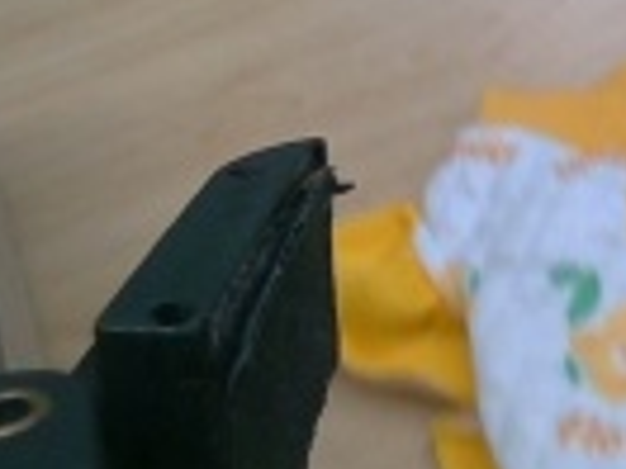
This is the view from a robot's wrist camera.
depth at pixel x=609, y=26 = 33.1 centimetres
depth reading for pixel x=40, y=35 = 37.4 centimetres
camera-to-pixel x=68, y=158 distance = 33.4 centimetres
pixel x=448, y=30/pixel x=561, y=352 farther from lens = Pixel x=448, y=30
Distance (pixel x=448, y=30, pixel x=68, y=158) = 12.7 centimetres
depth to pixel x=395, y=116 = 32.2 centimetres
